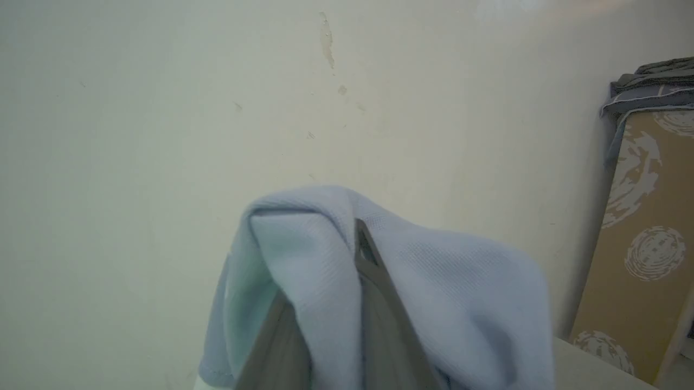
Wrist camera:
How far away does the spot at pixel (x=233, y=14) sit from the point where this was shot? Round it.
38 cm
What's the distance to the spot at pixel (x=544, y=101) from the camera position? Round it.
65 cm
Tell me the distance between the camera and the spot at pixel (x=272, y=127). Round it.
43 cm
